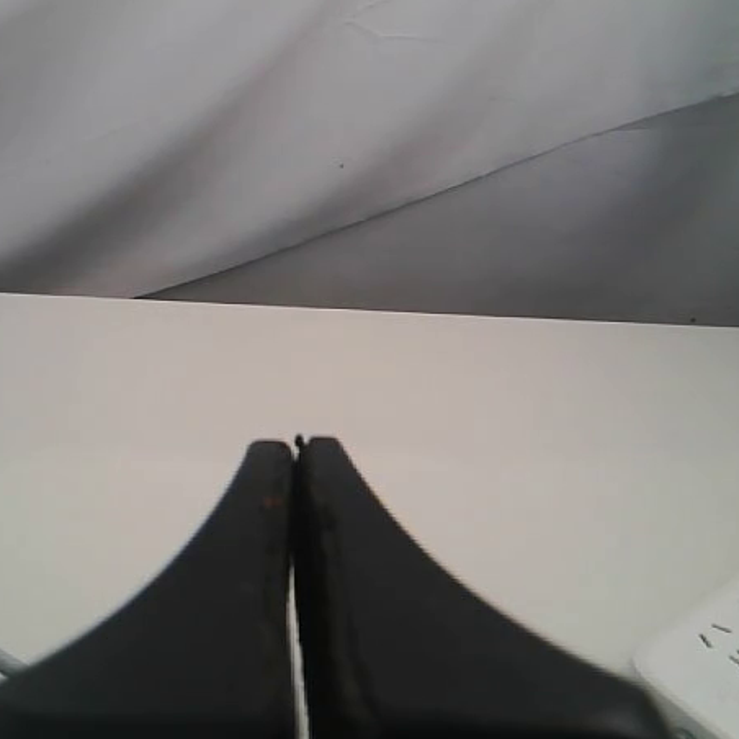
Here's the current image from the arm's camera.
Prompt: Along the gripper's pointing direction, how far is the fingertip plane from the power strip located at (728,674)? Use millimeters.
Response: The power strip located at (728,674) is 169 millimeters ahead.

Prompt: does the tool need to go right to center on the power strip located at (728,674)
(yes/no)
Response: Yes

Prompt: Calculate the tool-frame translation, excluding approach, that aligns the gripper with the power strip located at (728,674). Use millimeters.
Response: The alignment correction needed for the power strip located at (728,674) in the gripper's own frame is 185 millimeters to the right and 192 millimeters down.

